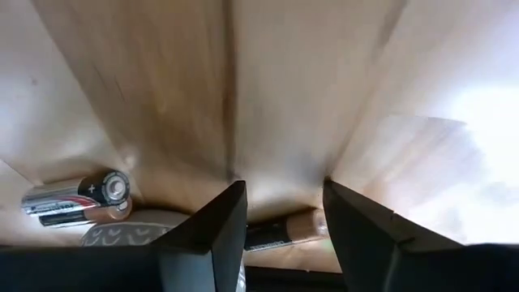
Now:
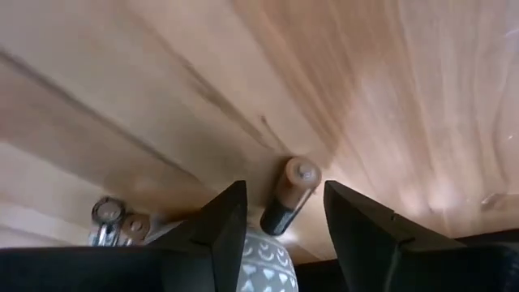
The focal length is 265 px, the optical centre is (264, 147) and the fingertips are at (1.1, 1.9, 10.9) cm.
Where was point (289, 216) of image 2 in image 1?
[280, 245]
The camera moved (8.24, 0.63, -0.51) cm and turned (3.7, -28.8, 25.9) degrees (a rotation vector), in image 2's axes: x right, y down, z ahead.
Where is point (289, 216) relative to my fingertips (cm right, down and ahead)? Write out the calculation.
Match in image 1: (280, 245)
Lens distortion: small
Without the rotation = (280, 245) rotated by (-3.7, 28.8, -25.9) degrees = (491, 234)
Shift in x = 491 − 289 = 202 px
Pixels from centre = 491 − 264 = 227 px
Depth = (focal length × move right − pixels from centre × move ahead) / shift = (265 × 8.24 − 227 × (-0.51)) / 202 = (2183.6 − (-115.77)) / 202 = 2299.37 / 202 = 11.4 cm
Right of the camera = (x − centre x) × depth / focal length = (289 − 264) × 11.4 / 265 = 1.1 cm
Down from the camera = (y − centre y) × depth / focal length = (216 − 147) × 11.4 / 265 = 3.0 cm
From the fingertips = (right, down, depth) − fingertips = (1.1, 3.0, 11.4) − (1.1, 1.9, 10.9) = (0.0, 1.1, 0.5) cm
If I closed now, would that point be between the fingertips? maybe
